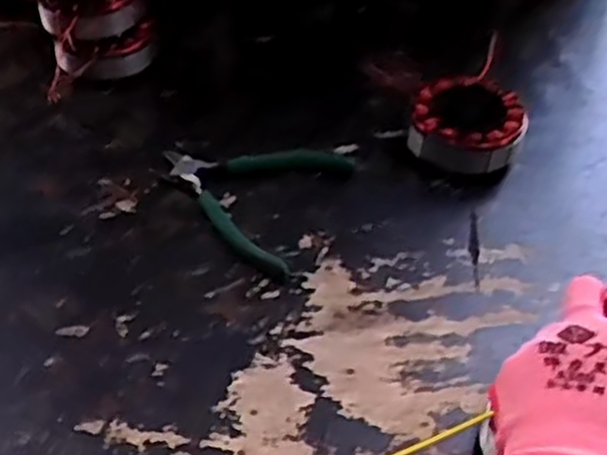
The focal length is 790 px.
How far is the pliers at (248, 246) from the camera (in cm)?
60.7
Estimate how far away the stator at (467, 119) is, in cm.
62.5
